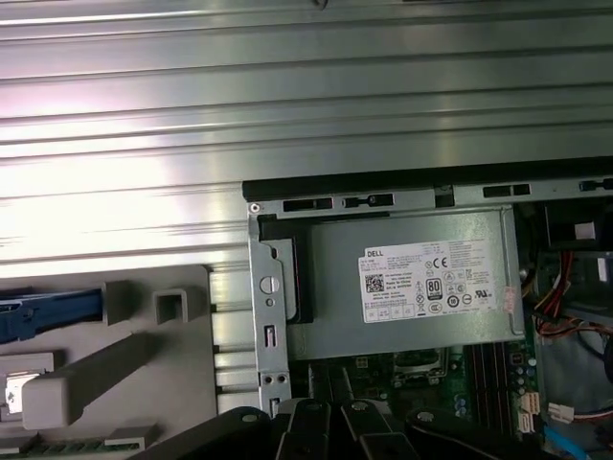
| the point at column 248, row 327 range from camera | 36.9 centimetres |
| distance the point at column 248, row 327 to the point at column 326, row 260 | 18.5 centimetres |
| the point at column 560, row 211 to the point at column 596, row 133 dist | 24.1 centimetres |
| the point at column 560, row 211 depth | 22.2 centimetres |
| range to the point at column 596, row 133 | 38.8 centimetres |
